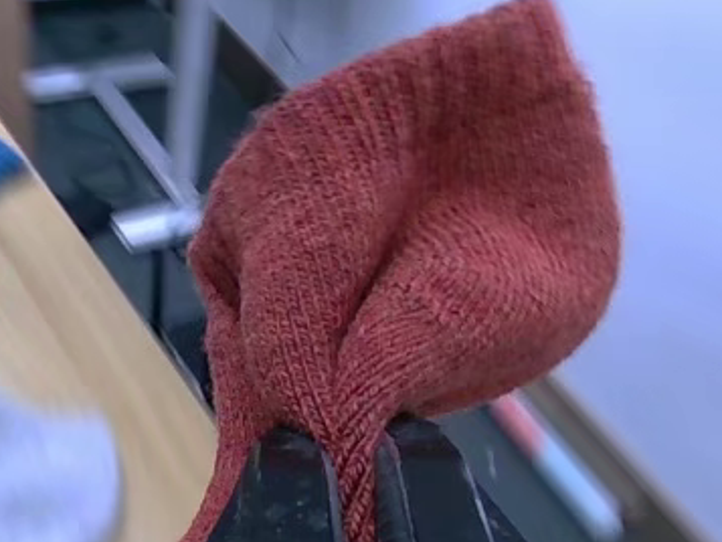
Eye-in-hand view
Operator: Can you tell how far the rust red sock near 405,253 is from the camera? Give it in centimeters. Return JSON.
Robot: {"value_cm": 10.8}
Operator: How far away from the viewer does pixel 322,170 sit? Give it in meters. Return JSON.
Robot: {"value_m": 0.105}
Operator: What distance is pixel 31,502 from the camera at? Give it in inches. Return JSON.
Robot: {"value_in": 9.7}
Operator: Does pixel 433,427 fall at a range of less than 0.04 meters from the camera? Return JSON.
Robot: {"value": false}
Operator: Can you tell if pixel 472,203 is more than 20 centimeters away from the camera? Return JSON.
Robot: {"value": false}
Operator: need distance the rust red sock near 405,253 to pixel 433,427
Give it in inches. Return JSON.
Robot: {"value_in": 1.2}
